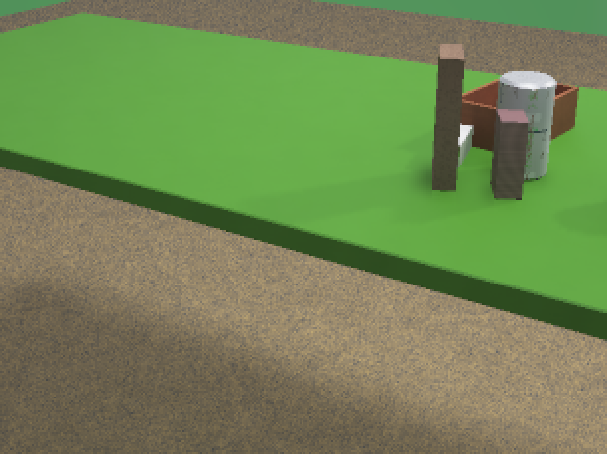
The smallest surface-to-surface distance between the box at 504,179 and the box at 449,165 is 41 mm.
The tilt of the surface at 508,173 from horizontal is 89 degrees.
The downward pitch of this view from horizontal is 26 degrees.
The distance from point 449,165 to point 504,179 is 65 mm.
